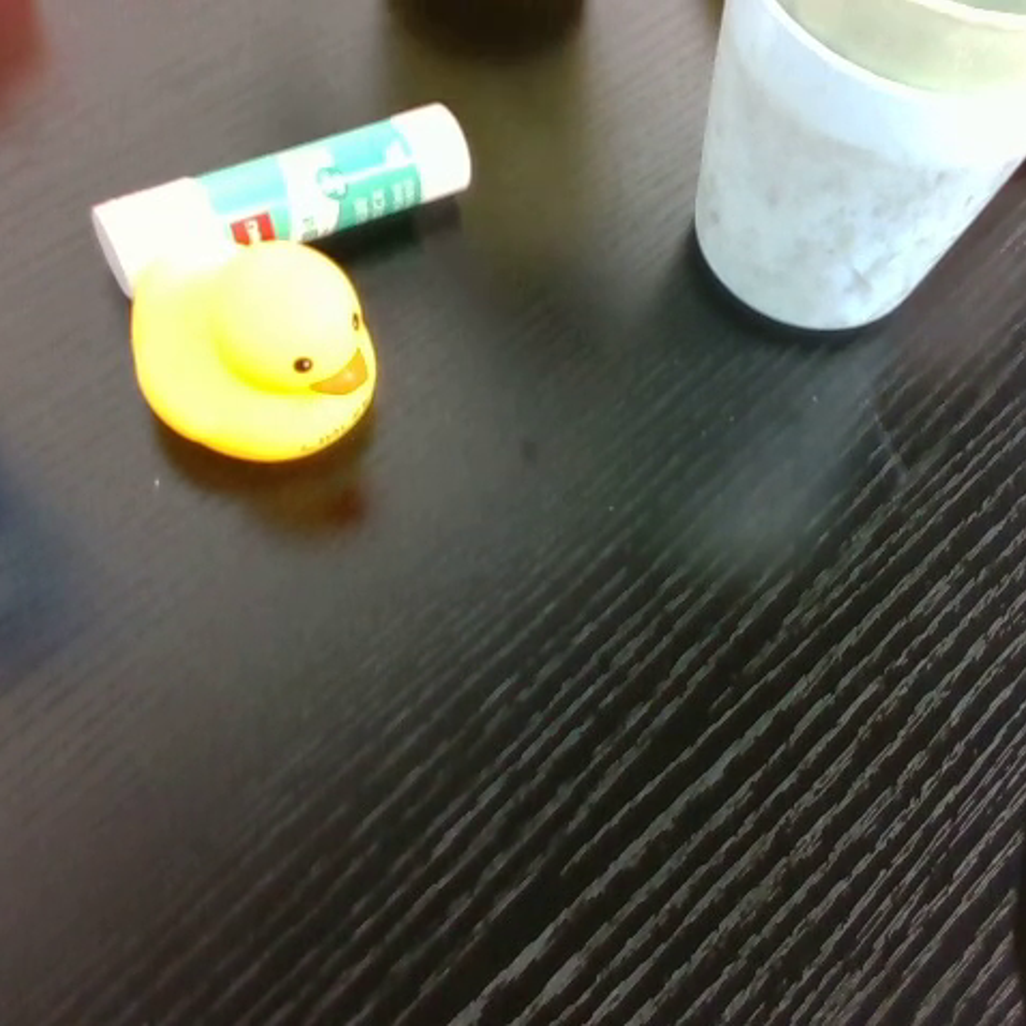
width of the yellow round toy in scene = 4.7 cm
